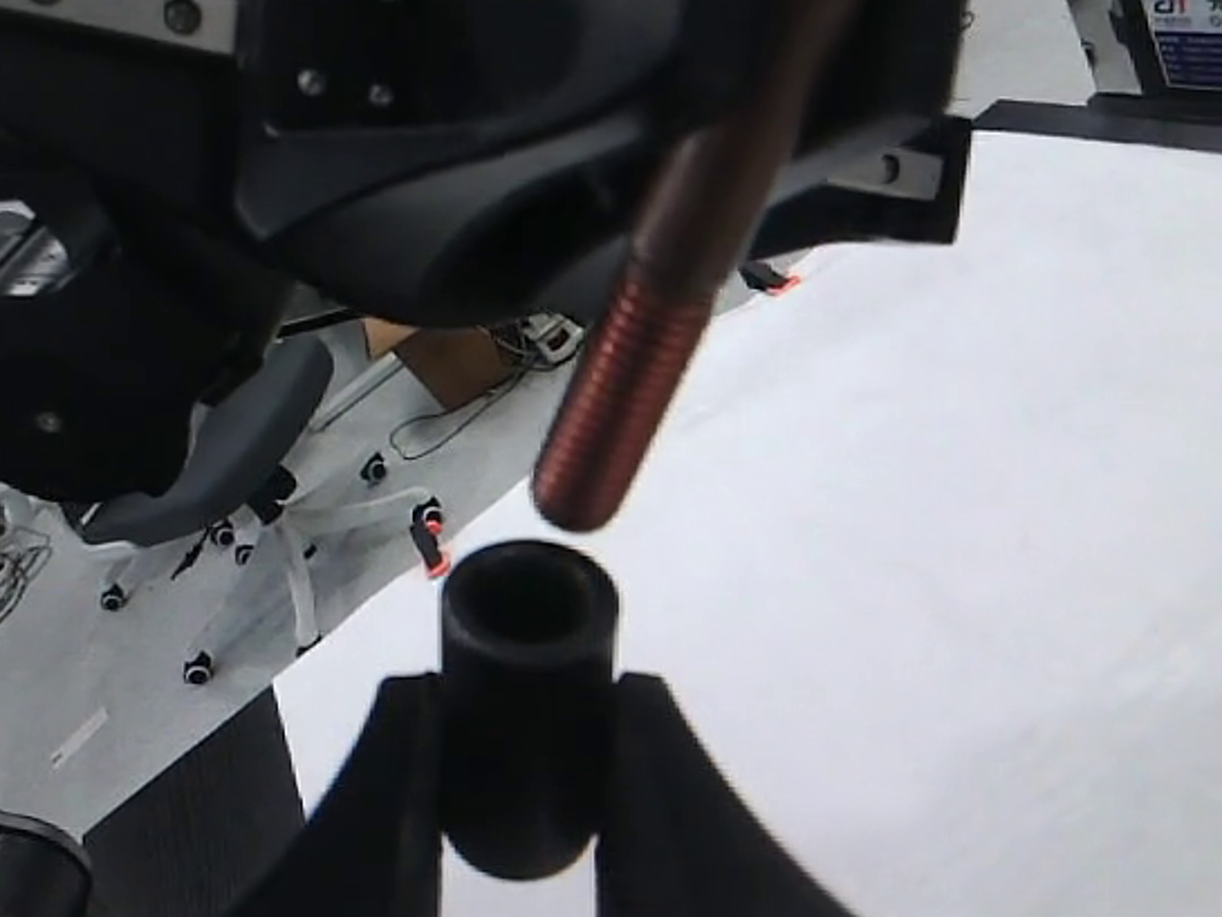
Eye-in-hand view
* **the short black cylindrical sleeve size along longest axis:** 3.3 cm
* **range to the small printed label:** 67.9 cm
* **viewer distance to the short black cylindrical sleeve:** 10.0 cm
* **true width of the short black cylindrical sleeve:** 1.6 cm
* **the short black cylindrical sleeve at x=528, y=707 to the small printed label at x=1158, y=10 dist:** 75.0 cm
